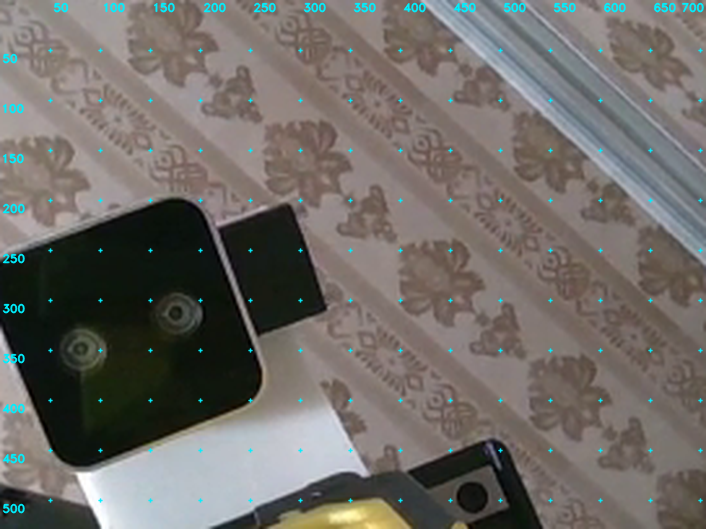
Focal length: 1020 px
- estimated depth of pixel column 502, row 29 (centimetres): 78
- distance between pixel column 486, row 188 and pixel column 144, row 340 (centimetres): 63
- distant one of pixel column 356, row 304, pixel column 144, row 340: pixel column 356, row 304
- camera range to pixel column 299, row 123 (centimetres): 77
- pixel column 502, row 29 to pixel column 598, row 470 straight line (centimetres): 35
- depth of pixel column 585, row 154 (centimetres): 81
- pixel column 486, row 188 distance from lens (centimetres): 79
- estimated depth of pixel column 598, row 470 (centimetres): 79
